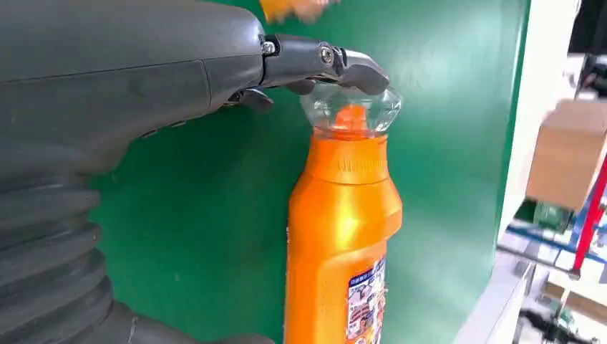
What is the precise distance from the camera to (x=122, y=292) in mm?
162

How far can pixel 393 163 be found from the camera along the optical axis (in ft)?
1.059

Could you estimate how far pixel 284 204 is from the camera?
22.9 cm

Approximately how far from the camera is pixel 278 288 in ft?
0.813

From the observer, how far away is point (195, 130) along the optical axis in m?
0.169

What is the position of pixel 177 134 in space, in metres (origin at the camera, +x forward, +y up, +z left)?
(0.163, 0.021, 0.069)

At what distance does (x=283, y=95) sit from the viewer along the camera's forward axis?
203 mm

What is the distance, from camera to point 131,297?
16.6 centimetres

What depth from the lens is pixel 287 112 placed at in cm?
20.9

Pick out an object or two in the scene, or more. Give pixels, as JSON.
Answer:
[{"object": "orange plastic detergent bottle", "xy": [339, 237]}]

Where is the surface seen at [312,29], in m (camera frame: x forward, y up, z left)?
(0.207, 0.097, -0.003)
